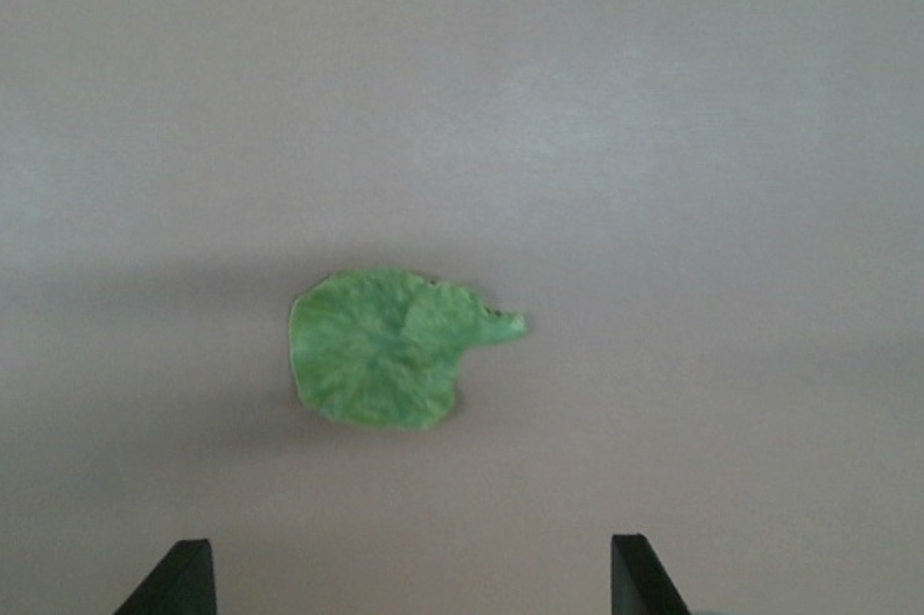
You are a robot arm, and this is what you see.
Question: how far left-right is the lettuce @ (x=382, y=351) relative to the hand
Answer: Looks like 3.5 cm to the left.

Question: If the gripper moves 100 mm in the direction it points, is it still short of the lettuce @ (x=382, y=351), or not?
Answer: yep

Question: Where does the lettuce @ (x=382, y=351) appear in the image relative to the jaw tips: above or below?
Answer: The lettuce @ (x=382, y=351) appears above the jaw tips in the image.

